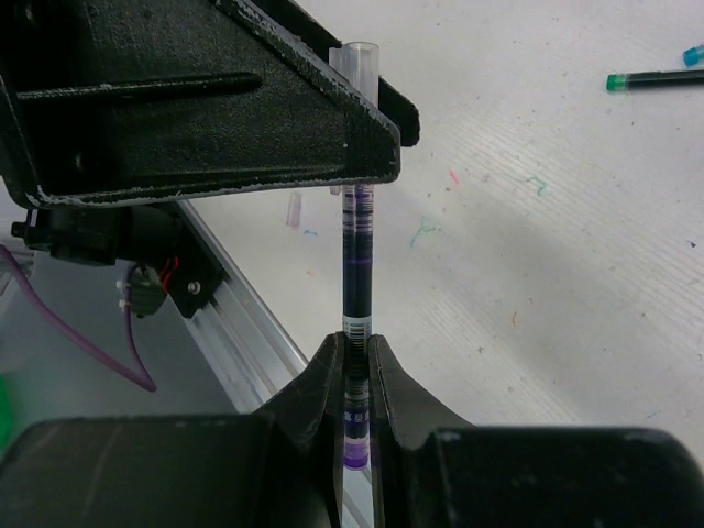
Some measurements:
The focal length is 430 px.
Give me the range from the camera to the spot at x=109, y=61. It's about 9.5 centimetres away.
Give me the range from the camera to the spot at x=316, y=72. It's about 9.0 centimetres away.
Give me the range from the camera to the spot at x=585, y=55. It's about 29.2 centimetres away.
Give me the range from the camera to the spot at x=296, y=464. It's about 4.6 centimetres away.
